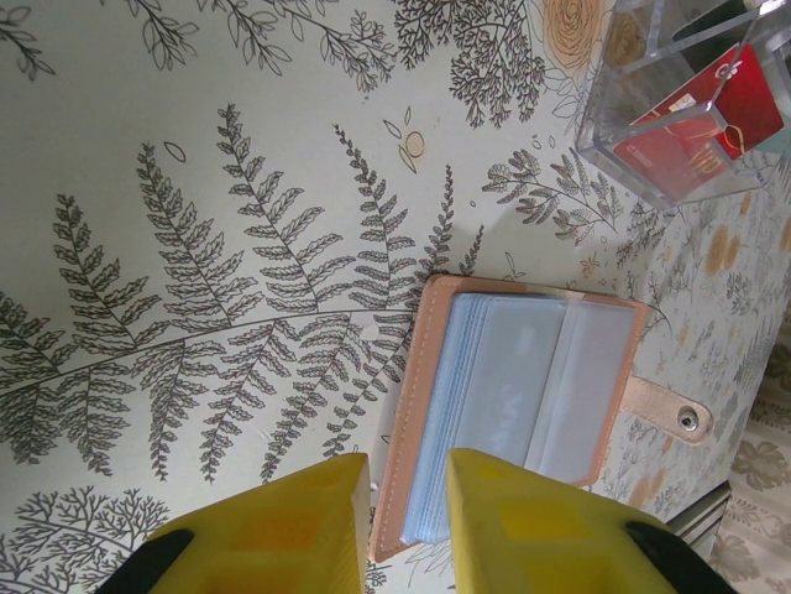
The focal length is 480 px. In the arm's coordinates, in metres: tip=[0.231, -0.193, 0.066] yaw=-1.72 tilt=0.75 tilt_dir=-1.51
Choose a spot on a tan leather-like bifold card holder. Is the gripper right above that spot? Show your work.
Tan leather-like bifold card holder: at (517, 376)
Where the gripper would land: (275, 381)
Error right in the picture ≈ 0.093 m
Error up in the picture ≈ -0.026 m
Picture right, in the arm's axes = (cos(yaw), sin(yaw)) = (cos(-1.72), sin(-1.72)) = (-0.149, -0.989)
Picture up, in the arm's axes = (-sin(yaw), cos(yaw)) = (0.989, -0.149)
Move = error right × picture right + error up × picture up = 0.093 × (-0.149, -0.989) + (-0.026) × (0.989, -0.149) = (-0.040, -0.088) m
Goal = tip + move = (0.231, -0.193) + (-0.040, -0.088) = (0.191, -0.281) m
Length of the move = √((-0.040)² + (-0.088)²) = 0.097 m
Lined up (within 0.02 m)? 0.097 ≥ 0.02, so no
